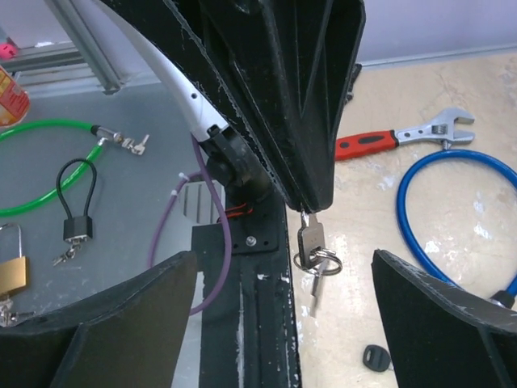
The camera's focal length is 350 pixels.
> How distant is the small key located at (310, 234) from the gripper fingertips? Roughly is fine.
2 centimeters.
